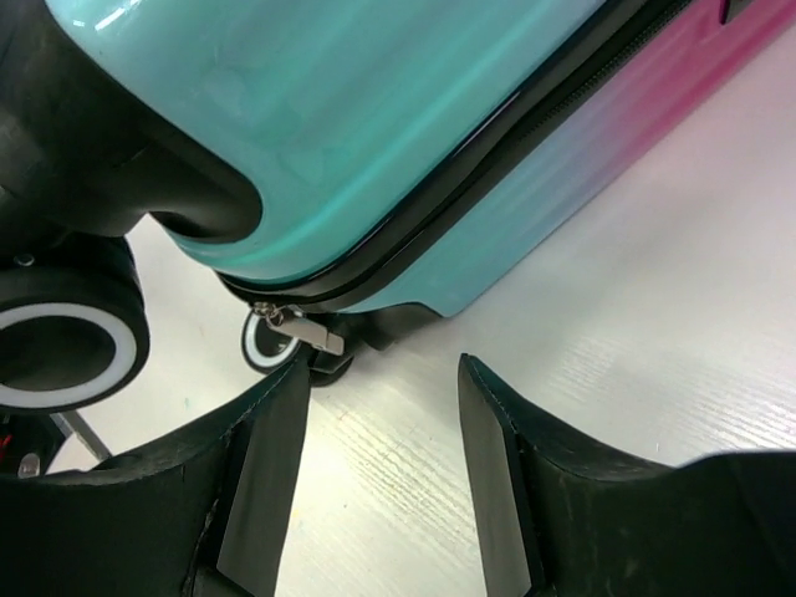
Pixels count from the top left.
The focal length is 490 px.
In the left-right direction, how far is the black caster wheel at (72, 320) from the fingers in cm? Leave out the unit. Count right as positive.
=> -9.0
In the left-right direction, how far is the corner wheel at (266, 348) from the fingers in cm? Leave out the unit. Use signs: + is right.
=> -7.1
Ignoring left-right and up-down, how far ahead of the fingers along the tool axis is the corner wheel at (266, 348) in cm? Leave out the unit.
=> 8.0
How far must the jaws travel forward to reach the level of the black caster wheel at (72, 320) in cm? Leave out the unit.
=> 0.6
